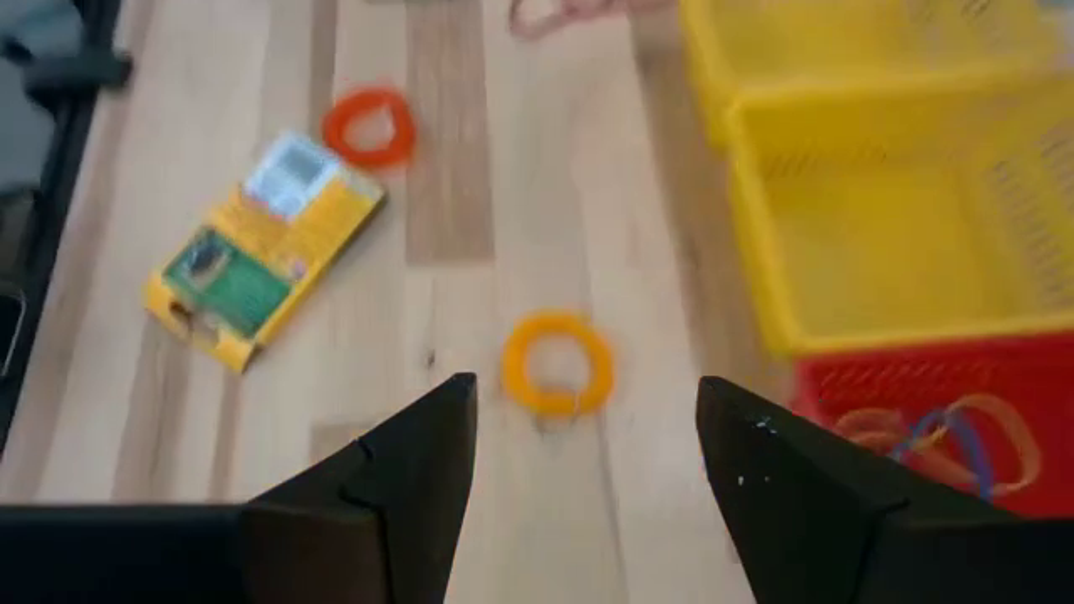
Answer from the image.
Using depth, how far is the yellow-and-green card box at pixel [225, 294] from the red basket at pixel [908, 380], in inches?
Somewhere around 12 in.
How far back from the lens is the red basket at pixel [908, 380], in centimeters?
The camera is 21 cm from the red basket at pixel [908, 380].
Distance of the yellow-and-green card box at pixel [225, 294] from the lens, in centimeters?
Roughly 26 cm.
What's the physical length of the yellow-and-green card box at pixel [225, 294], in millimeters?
About 116 mm.
